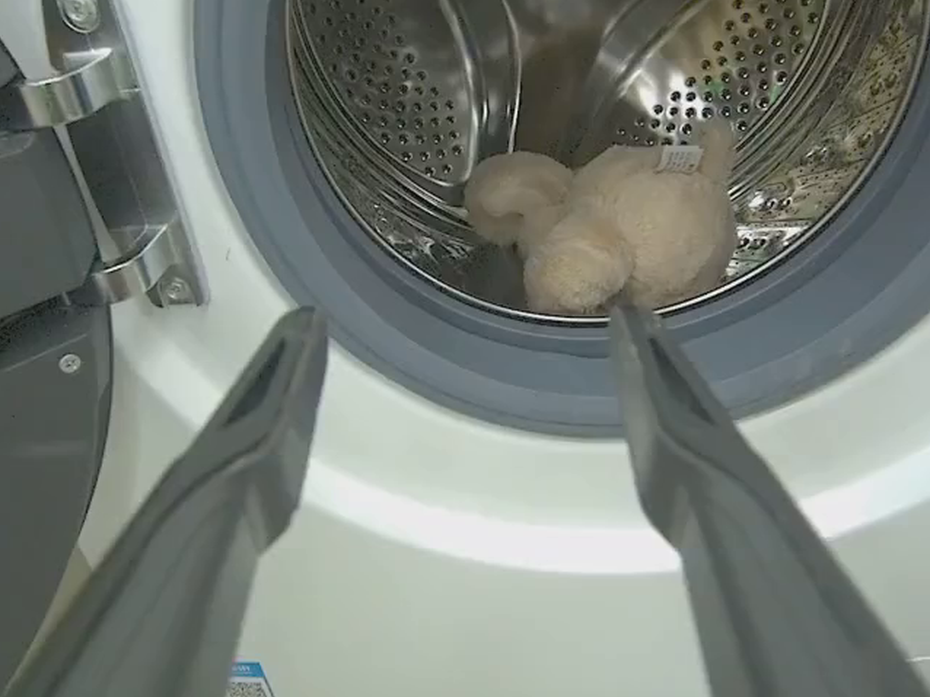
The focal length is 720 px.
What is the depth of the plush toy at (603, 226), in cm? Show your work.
Real size ≈ 13.3 cm
Opposite edges: (493, 242), (730, 209)
Size in the image = sqrt((730 - 493)^2 + (242 - 209)^2) = 239 px
Depth = focal length * real size / size in the image = 720 * 13.3 / 239 = 40.1 cm
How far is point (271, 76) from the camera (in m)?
0.286
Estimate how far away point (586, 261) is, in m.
0.396
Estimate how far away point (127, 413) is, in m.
0.348
